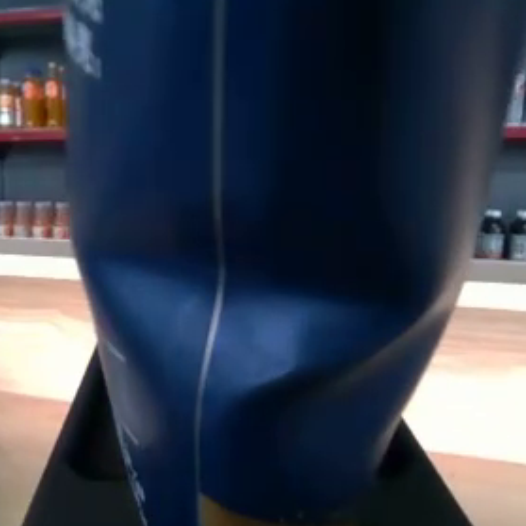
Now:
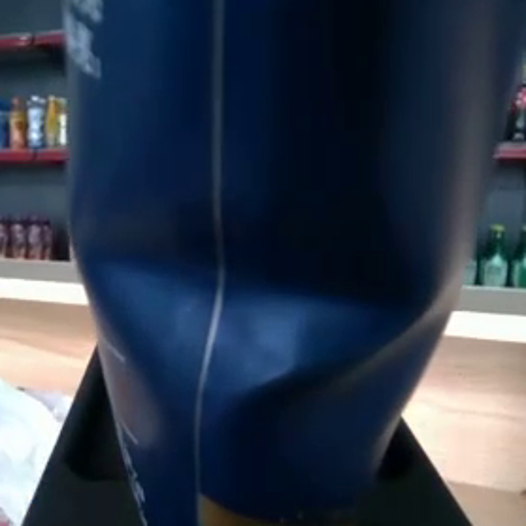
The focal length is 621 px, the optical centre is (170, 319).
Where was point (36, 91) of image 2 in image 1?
out of view
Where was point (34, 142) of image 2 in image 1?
out of view
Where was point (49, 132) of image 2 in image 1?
out of view
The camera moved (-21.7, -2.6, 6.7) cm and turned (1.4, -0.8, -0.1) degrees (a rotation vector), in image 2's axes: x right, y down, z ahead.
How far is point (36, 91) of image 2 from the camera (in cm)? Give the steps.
Same point in image 1: out of view, so can't triangulate
Depth ≈ 194.7 cm
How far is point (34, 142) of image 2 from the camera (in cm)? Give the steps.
Same point in image 1: out of view, so can't triangulate
Depth ≈ 185.4 cm
